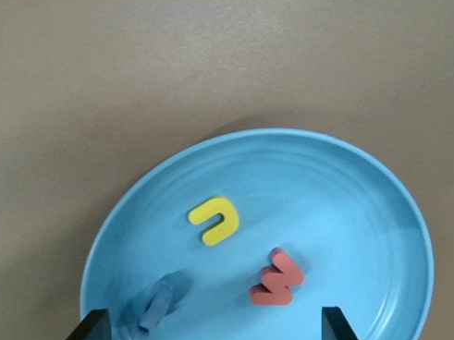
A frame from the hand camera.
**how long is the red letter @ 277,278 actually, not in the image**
About 3.2 cm

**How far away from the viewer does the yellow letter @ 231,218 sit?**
About 19.7 cm

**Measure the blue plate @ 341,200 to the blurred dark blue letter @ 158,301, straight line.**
About 11.7 cm

